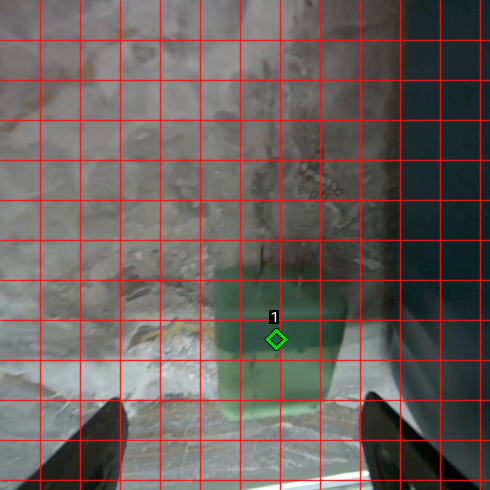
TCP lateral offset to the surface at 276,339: right by 1 cm
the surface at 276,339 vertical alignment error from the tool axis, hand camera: up by 3 cm
